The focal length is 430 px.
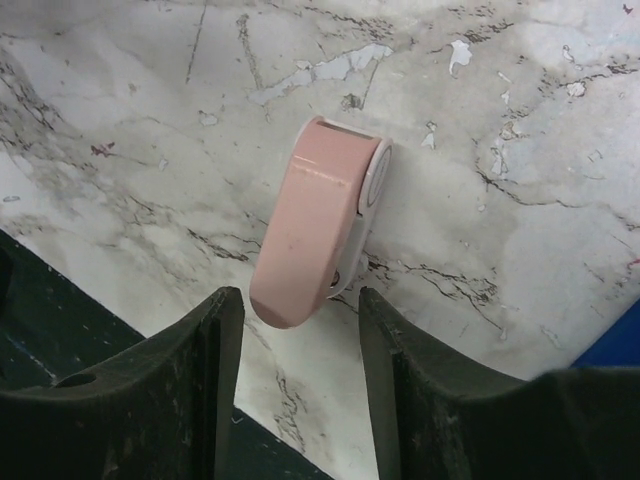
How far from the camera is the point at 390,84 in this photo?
14.5 centimetres

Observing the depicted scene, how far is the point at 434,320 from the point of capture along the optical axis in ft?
0.528

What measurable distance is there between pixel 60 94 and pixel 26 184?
5.3cm

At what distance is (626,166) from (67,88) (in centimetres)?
21.7

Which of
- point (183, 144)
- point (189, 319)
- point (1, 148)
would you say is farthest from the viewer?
point (1, 148)

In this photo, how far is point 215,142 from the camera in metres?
0.173

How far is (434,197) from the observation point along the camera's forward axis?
15.0 centimetres

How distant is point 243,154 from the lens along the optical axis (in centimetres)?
17.0

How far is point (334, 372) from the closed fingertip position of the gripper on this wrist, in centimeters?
5.0

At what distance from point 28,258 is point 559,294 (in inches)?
9.89

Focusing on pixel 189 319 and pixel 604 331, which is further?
pixel 604 331

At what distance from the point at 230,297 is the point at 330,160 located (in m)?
0.051

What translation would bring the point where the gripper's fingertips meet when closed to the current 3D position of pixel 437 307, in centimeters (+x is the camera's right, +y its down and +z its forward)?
(5.0, 0.5, 1.0)

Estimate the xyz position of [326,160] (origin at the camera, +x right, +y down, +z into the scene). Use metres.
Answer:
(0.002, -0.023, 0.127)

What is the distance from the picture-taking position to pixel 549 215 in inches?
5.47

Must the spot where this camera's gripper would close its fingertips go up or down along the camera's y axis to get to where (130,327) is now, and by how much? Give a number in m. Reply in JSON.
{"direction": "down", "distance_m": 0.024}

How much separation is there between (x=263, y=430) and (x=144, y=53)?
174 mm

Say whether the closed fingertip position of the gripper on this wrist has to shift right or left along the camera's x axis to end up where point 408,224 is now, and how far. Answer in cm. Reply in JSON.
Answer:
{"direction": "right", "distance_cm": 3.9}

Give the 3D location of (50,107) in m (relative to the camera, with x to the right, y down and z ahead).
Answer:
(-0.124, -0.061, 0.197)

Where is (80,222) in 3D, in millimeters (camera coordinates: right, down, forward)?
(-117, -9, 209)

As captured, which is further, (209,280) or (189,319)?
(209,280)

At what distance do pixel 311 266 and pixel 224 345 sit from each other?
0.033 m

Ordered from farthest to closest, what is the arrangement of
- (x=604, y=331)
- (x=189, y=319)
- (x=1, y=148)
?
1. (x=1, y=148)
2. (x=604, y=331)
3. (x=189, y=319)

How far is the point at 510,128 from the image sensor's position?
5.36 inches

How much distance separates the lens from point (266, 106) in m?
0.161

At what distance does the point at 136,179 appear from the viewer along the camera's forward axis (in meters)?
0.190
